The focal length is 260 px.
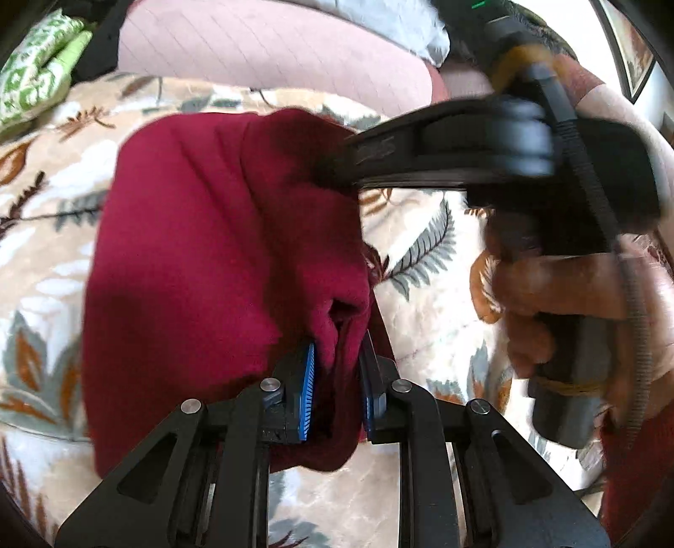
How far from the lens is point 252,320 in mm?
106

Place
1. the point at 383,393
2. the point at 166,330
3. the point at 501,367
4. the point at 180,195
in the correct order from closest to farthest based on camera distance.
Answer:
the point at 383,393, the point at 166,330, the point at 180,195, the point at 501,367

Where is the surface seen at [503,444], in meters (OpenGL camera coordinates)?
(0.045, -0.045, -0.047)

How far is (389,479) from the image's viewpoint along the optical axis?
0.140 m

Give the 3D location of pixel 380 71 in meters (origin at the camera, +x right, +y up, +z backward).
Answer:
(0.088, 0.384, -0.371)

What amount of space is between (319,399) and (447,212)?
0.363 metres

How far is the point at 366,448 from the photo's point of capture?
5.97 inches

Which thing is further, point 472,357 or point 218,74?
point 218,74

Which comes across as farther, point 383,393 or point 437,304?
point 437,304

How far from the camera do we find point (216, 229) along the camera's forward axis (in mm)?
116

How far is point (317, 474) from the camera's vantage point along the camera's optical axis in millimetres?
129

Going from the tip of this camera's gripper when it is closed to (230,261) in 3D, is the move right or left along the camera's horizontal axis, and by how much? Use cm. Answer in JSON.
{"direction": "left", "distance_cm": 4.7}

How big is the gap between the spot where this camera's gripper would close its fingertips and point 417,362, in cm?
10.8

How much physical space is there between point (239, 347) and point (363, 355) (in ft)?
0.168

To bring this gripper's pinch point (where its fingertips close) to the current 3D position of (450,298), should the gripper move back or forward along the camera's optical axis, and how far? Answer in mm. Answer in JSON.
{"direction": "forward", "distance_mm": 141}

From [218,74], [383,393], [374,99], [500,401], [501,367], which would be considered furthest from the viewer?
[374,99]

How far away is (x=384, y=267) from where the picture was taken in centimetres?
24.3

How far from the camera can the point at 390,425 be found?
0.064 m

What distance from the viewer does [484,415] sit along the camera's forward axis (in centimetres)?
5.8

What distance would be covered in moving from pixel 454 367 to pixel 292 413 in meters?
0.205

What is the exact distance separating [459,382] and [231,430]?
224mm

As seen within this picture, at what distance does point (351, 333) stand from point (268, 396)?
4.2 cm

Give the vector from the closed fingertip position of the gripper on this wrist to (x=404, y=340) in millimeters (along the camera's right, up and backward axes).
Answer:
(61, -20, -82)

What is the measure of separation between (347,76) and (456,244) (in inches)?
13.37

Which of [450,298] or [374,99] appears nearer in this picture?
[450,298]

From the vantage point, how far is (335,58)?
1.085ft

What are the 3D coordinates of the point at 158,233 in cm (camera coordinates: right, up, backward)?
(-8.6, 2.1, -10.6)
